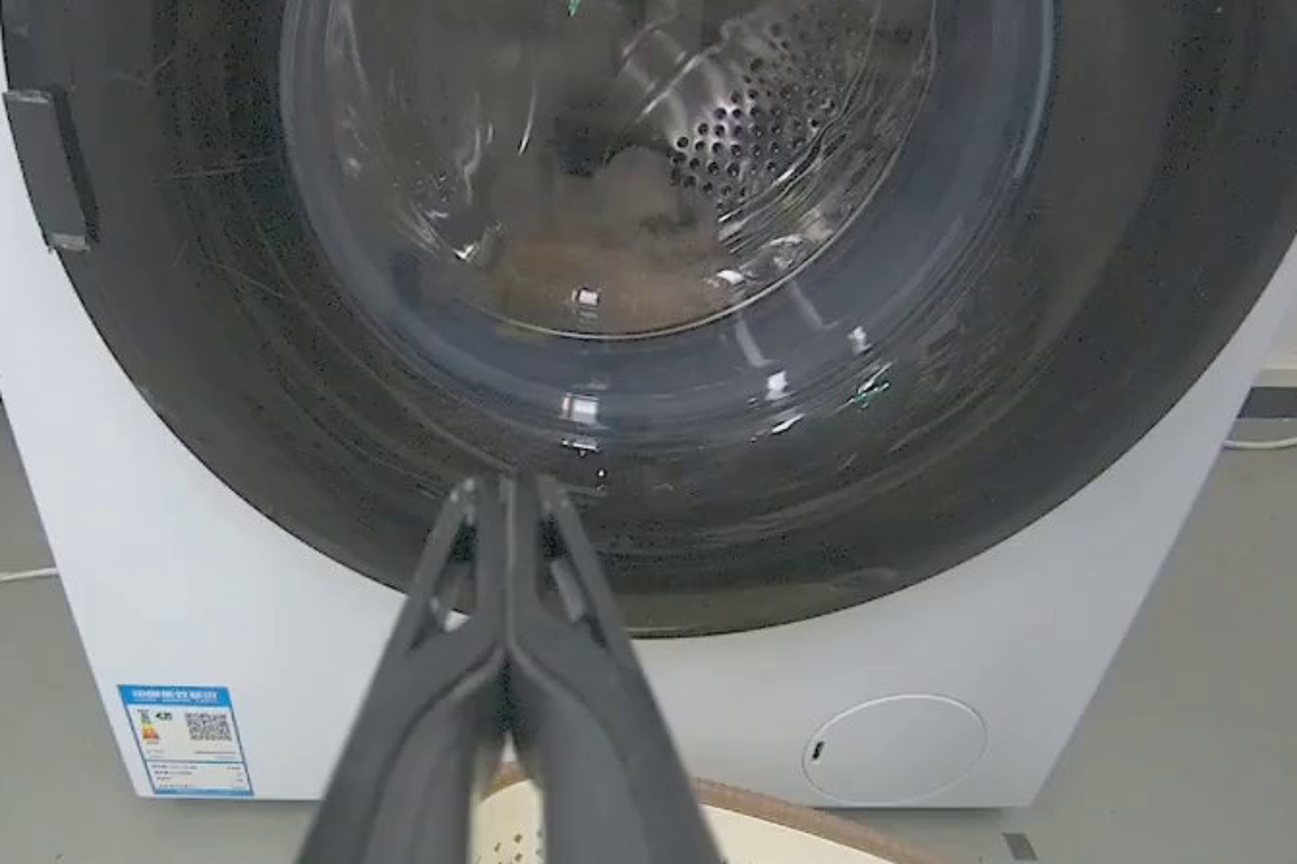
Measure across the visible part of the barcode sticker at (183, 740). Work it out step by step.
True size ~ 6.9 cm
Edge pixels: (133, 740), (241, 742)
Size in the image = sqrt((241 - 133)**2 + (742 - 740)**2) = 108 px
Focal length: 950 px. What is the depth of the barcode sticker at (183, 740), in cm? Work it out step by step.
Distance from the camera = focal length * true size / size in the image = 950 * 6.9 / 108 = 60.7 cm
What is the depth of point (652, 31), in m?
0.401
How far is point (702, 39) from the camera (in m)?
0.401
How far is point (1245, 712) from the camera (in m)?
0.740
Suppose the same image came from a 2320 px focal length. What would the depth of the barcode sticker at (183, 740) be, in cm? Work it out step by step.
Distance from the camera = focal length * true size / size in the image = 2320 * 6.9 / 108 = 148.2 cm
